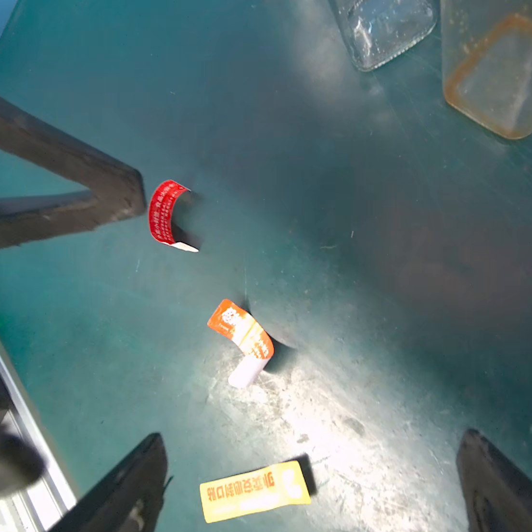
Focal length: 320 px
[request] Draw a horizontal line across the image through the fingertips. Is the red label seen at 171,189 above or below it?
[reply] above
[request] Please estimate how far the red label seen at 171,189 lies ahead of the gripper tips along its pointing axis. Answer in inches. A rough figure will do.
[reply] 7 inches
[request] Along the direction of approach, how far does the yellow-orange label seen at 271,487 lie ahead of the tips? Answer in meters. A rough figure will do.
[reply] 0.06 meters
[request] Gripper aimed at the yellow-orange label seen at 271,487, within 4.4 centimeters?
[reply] no
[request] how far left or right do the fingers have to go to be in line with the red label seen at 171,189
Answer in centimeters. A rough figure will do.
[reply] 11 centimeters to the left
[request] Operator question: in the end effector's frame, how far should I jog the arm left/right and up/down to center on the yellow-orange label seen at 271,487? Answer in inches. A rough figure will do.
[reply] 1 inch to the left and 4 inches down
